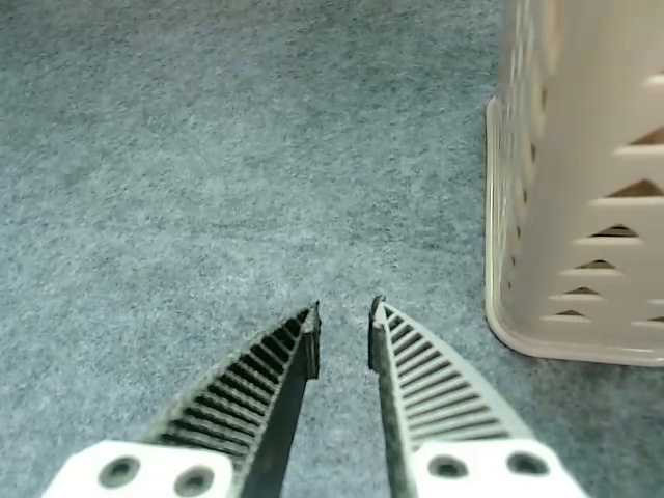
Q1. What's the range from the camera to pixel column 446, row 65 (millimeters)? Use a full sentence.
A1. Pixel column 446, row 65 lies at roughly 272 mm from the camera.

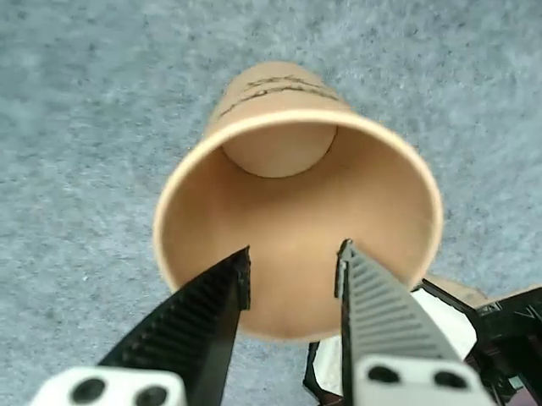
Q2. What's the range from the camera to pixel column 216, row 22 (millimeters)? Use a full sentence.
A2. Pixel column 216, row 22 lies at roughly 149 mm from the camera.

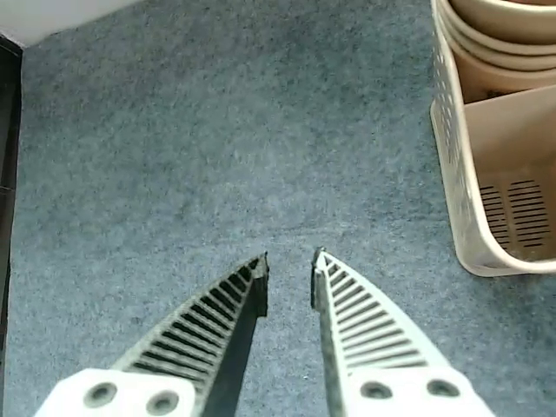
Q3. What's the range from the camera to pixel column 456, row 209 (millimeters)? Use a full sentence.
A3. Pixel column 456, row 209 lies at roughly 288 mm from the camera.

